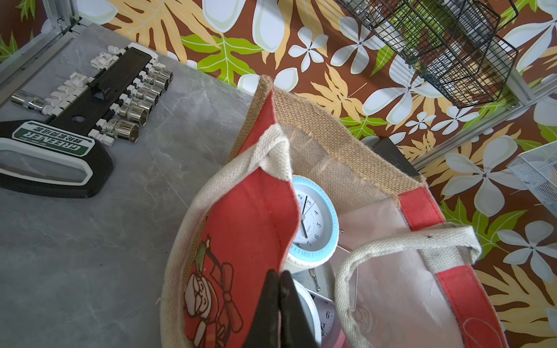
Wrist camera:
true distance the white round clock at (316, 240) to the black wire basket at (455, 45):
24.9 inches.
